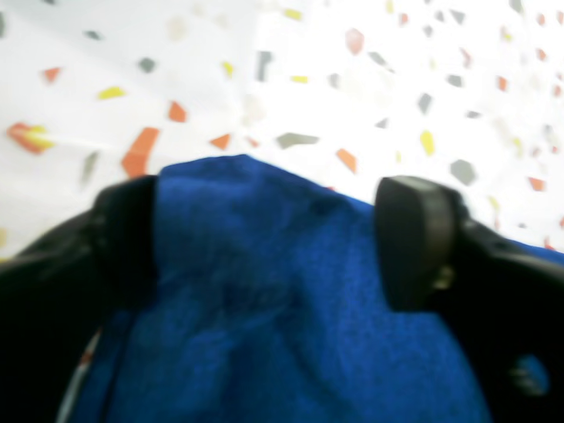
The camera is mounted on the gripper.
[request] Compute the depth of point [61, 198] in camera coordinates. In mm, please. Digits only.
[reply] 101
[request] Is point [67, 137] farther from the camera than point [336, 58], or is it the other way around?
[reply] point [336, 58]
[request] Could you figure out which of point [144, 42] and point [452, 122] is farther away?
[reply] point [452, 122]
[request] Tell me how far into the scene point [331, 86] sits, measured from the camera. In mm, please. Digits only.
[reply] 134
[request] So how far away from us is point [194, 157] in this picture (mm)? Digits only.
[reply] 114
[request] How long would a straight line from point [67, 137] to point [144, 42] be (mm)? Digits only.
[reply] 43
